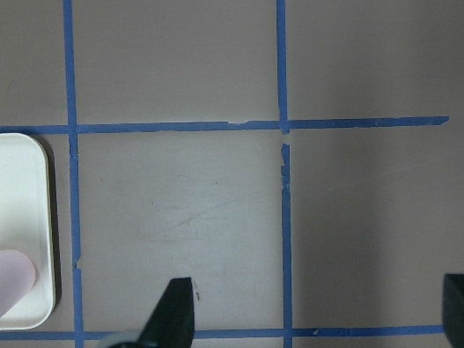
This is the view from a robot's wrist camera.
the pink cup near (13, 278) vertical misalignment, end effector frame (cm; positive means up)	-11.9
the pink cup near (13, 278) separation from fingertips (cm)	40.6
